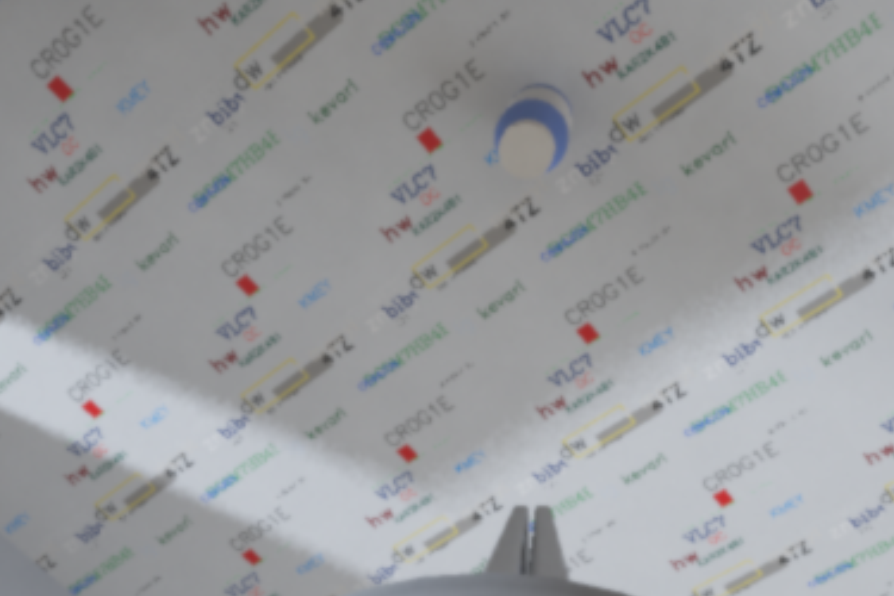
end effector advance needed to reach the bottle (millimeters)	292
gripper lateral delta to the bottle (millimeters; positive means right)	-17
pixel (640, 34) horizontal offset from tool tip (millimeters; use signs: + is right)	+46
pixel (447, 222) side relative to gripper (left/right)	left
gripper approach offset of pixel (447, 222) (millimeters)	404
